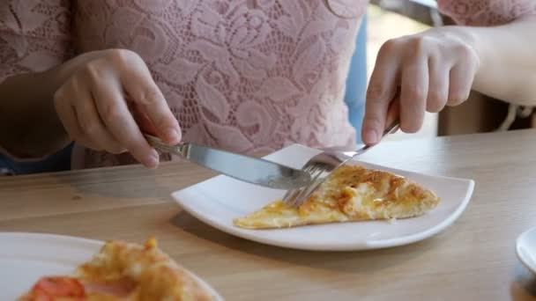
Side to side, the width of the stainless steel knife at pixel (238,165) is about 2.1 centimetres.
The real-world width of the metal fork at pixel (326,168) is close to 2.1 centimetres.
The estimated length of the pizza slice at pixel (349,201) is 17.2 centimetres.
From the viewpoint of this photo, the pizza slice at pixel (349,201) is 92.4 centimetres away.
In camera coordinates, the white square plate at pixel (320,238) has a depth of 87.8 centimetres.
